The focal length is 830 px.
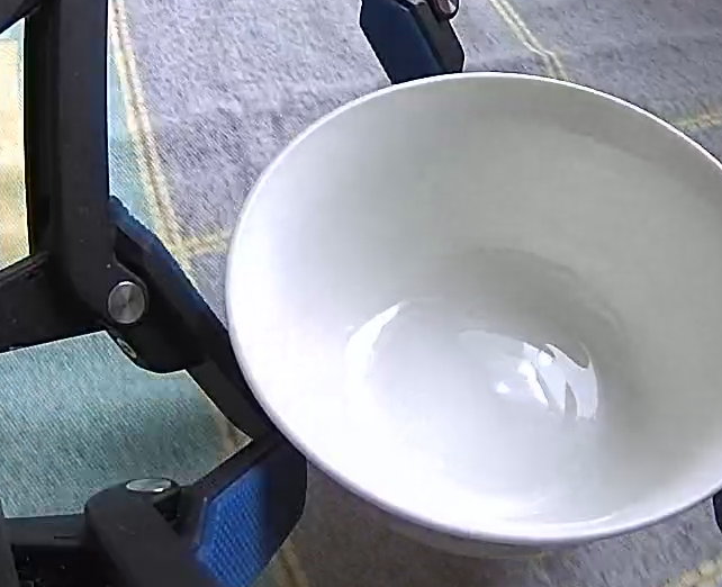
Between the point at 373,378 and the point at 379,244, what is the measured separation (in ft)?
0.090

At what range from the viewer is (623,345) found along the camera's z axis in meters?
0.164

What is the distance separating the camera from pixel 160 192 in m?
0.264

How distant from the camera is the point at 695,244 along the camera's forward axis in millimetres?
157

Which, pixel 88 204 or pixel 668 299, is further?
pixel 668 299

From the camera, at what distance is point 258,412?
15.1cm

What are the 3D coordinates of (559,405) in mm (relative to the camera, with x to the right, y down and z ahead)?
(38, 22, 158)

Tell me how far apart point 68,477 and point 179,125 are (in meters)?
0.130

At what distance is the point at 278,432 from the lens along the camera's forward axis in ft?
0.442

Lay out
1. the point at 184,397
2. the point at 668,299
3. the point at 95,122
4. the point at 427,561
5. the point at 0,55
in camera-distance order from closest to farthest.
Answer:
1. the point at 95,122
2. the point at 668,299
3. the point at 427,561
4. the point at 184,397
5. the point at 0,55

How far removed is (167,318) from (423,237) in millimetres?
57

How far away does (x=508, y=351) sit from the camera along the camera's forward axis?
0.169m

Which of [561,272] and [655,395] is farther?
[561,272]

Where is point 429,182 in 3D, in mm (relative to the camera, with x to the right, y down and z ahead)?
(14, -23, 173)

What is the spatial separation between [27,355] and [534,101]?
0.156m

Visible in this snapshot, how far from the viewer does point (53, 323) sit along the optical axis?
0.450 feet

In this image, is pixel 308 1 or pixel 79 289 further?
pixel 308 1

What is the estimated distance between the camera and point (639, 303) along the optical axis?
164 mm

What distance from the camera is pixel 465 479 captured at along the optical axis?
14.7 centimetres

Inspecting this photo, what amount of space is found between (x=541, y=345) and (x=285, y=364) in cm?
5.6

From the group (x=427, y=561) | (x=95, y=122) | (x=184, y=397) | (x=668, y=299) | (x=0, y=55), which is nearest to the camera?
(x=95, y=122)

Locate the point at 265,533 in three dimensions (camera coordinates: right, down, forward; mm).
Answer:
(-15, 36, 123)

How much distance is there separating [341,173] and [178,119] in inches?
5.47
